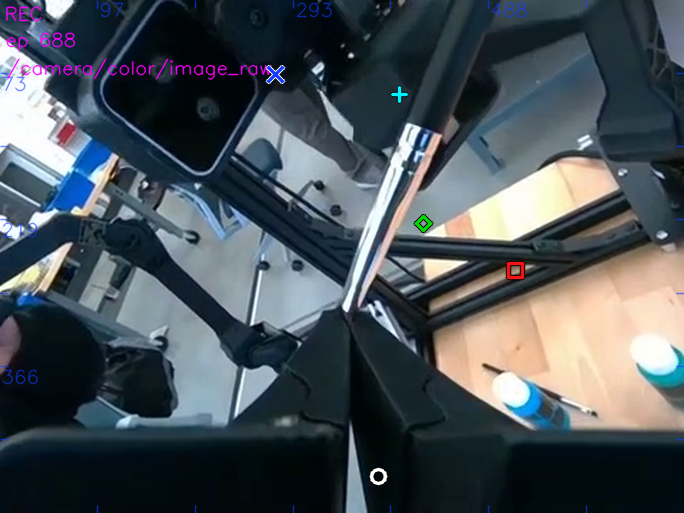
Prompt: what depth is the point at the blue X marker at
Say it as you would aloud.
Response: one hundred fifty-four millimetres

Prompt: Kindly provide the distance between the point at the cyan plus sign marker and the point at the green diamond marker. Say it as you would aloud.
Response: two thousand forty-one millimetres

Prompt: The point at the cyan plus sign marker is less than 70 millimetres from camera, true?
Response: no

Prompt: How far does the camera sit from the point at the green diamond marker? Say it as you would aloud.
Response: two thousand one hundred forty-six millimetres

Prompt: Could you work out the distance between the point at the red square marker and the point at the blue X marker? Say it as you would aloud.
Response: five hundred forty-one millimetres

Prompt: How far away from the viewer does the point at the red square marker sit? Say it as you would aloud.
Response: six hundred twenty-eight millimetres

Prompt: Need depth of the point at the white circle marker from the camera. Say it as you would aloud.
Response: seventy-eight millimetres

